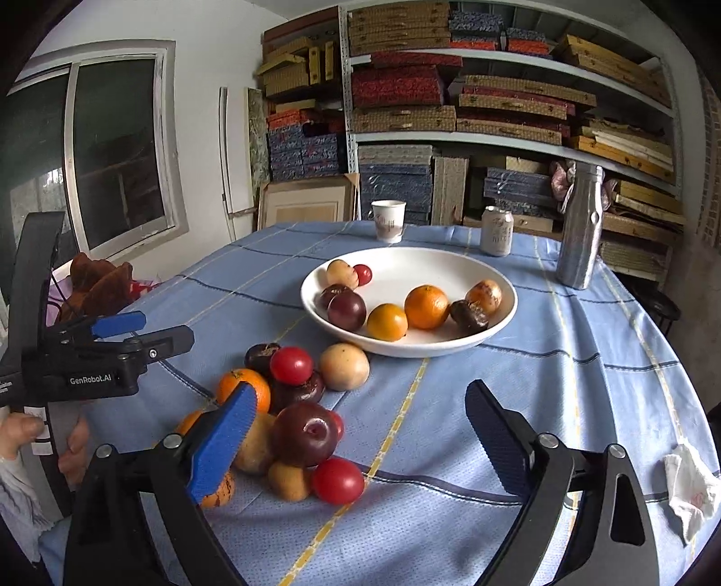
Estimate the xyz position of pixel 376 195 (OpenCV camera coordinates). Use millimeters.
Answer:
(77, -602, 1419)

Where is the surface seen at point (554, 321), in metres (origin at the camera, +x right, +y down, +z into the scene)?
(0.243, 0.018, 0.292)

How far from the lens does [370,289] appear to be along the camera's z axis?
38.0 centimetres

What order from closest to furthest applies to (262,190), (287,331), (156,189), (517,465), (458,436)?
(517,465), (458,436), (287,331), (156,189), (262,190)

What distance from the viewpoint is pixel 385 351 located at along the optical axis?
234mm

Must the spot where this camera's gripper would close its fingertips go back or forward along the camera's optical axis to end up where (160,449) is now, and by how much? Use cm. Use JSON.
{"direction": "back", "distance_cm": 7.0}

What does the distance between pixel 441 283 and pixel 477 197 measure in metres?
1.158

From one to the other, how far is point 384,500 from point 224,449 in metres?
0.112

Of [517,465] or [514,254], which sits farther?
[514,254]

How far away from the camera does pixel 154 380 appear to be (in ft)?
0.774

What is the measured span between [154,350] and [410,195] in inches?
55.75

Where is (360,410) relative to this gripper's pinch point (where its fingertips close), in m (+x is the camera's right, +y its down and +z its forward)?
(-0.003, 0.046, 0.082)

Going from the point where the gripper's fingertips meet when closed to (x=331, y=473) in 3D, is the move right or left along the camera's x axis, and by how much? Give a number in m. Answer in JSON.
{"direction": "left", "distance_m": 0.019}

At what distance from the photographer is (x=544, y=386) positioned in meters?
0.207

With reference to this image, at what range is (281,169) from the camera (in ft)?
5.204

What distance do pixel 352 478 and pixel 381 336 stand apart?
142mm

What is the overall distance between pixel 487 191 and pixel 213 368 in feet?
4.420

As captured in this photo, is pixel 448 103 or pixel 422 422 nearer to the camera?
pixel 422 422

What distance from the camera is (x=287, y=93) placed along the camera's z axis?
52.02 inches

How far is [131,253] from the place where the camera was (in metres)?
0.964

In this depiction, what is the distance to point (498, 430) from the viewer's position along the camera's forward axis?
0.079 m

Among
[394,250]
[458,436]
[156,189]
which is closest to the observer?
[458,436]

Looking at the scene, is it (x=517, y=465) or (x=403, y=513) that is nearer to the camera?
(x=517, y=465)

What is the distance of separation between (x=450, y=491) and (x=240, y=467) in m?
0.137

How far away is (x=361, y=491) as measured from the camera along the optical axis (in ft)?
0.456

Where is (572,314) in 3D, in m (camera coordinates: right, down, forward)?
(0.289, 0.010, 0.304)

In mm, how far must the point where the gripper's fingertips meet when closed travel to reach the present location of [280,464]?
81
